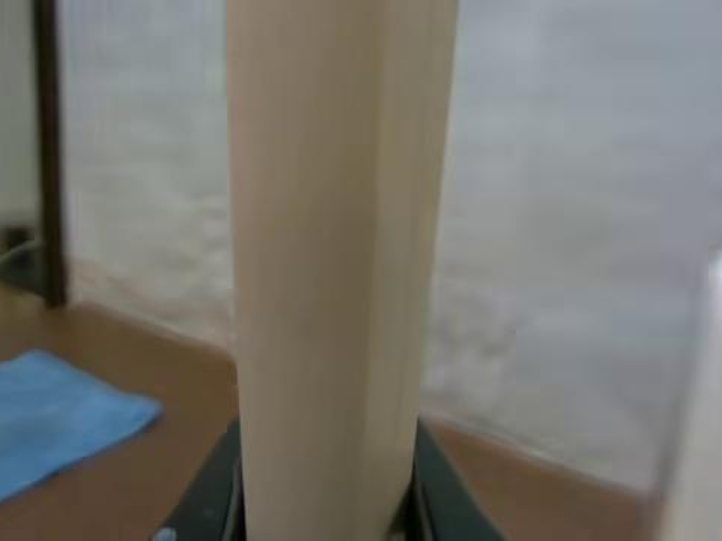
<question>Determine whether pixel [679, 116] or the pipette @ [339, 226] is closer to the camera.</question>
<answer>pipette @ [339, 226]</answer>
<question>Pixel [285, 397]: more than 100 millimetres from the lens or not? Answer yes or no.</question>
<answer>No.</answer>
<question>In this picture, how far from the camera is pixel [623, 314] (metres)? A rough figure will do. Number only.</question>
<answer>0.48</answer>
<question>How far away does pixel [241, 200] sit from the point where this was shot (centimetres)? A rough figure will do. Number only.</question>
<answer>6</answer>
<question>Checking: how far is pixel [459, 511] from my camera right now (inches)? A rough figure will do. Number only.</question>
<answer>3</answer>
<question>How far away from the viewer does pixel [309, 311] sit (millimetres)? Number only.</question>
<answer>60</answer>
